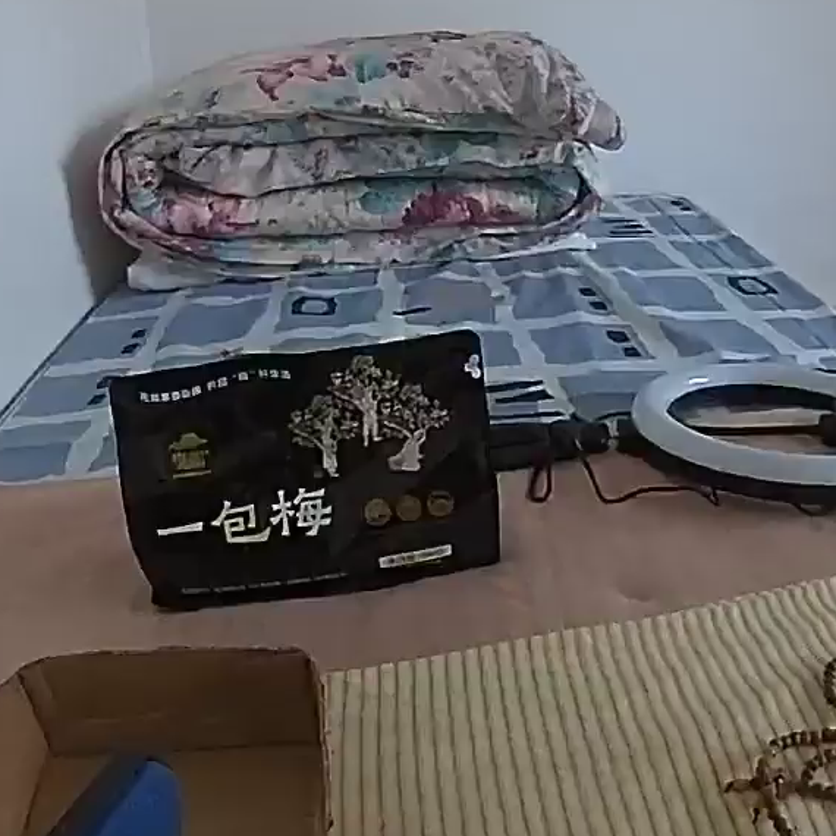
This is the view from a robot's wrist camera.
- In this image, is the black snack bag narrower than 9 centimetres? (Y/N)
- N
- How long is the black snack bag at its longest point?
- About 23.1 centimetres
